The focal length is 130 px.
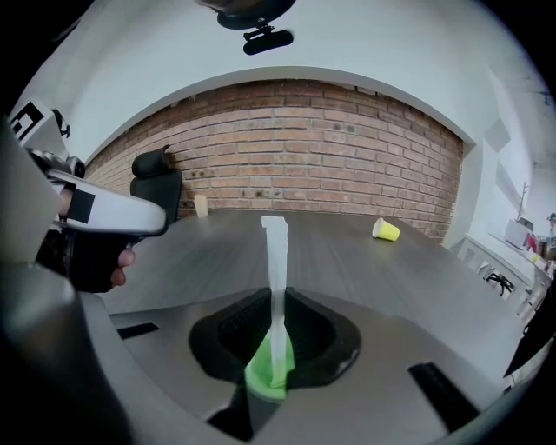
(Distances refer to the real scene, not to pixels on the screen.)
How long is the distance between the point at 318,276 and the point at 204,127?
0.84 meters

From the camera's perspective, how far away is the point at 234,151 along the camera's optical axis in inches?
23.63

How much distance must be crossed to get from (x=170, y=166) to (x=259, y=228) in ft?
2.38

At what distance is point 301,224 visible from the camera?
517mm

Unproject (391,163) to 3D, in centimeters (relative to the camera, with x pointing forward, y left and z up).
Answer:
(54.2, -59.3, 31.2)

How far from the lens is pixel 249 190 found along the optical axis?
2.180ft

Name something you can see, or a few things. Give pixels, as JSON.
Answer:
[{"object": "cup", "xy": [263, 371]}, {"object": "white straw", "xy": [274, 269]}, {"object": "dark chair", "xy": [156, 188]}]

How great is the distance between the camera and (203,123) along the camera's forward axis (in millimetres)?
552

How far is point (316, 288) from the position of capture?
231mm

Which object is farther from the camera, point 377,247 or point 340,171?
point 340,171

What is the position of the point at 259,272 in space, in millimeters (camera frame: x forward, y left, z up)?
(273, 43, -108)

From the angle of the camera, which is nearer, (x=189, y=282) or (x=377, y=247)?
(x=189, y=282)

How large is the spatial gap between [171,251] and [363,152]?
87.9 cm

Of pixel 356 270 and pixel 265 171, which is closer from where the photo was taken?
pixel 356 270

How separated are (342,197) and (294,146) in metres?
0.35

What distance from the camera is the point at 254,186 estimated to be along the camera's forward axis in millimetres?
654

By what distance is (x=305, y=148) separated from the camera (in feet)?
1.87

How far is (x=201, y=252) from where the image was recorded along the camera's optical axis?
12.92 inches
